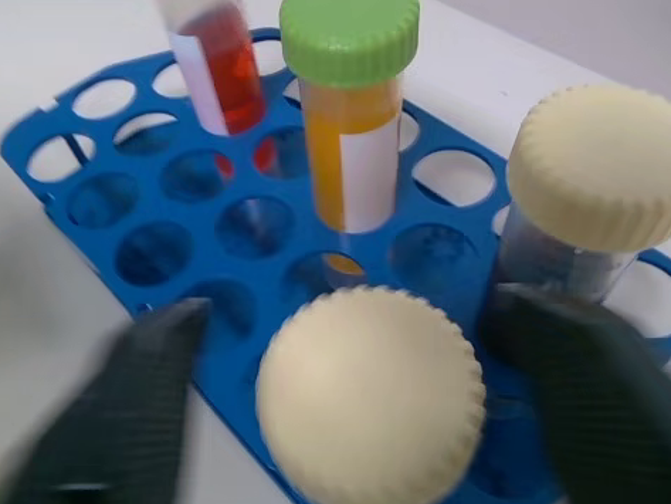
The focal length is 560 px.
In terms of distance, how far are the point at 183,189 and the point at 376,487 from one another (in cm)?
16.4

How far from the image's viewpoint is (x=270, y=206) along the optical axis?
21.0 cm

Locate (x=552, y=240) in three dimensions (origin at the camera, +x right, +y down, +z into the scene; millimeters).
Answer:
(46, -2, 121)

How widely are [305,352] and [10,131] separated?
0.205m

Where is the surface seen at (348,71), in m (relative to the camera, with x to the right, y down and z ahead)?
(0.003, -0.046, 0.144)

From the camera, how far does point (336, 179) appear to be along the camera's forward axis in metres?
0.176

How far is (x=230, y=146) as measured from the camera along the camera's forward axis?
0.730 ft

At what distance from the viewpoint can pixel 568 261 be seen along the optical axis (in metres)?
0.124

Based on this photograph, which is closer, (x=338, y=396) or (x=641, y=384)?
(x=641, y=384)

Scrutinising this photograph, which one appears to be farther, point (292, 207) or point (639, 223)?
point (292, 207)

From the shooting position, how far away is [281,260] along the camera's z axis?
18.8 centimetres

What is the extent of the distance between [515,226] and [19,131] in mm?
209

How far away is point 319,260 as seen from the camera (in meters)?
0.195

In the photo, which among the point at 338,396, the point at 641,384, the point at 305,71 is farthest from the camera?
the point at 305,71

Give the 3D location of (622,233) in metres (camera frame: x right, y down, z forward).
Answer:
(0.054, -0.003, 0.109)

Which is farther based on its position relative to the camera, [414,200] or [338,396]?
[414,200]

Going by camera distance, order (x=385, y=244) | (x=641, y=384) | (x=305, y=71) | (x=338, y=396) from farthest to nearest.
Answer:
(x=385, y=244) > (x=305, y=71) > (x=338, y=396) > (x=641, y=384)

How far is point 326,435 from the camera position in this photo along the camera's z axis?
8.7 cm

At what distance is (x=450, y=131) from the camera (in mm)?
226

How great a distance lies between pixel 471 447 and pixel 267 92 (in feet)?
0.611

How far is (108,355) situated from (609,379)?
0.071 meters

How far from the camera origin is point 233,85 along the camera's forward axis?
21.0 centimetres

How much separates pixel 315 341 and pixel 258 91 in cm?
15.1
